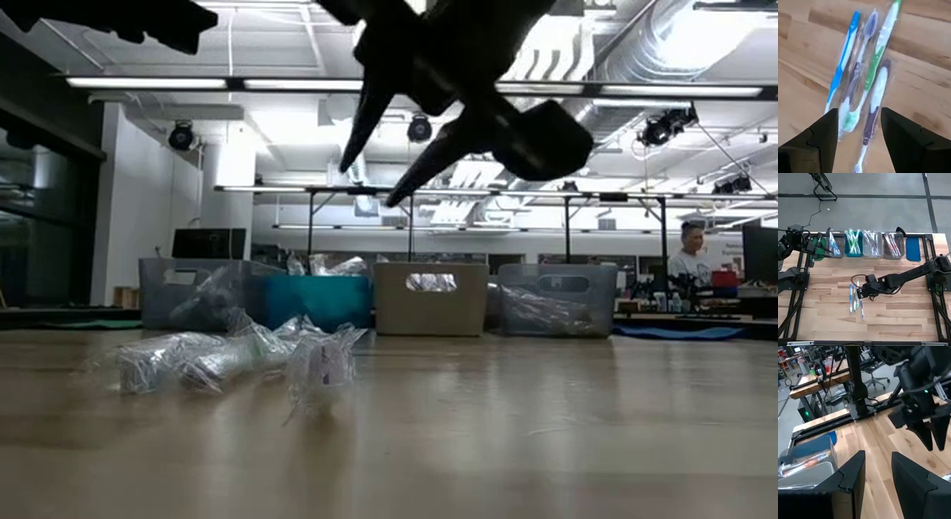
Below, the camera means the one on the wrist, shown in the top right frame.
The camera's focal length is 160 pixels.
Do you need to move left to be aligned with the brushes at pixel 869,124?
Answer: No
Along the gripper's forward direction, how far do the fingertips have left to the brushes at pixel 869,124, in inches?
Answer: 3.4 in
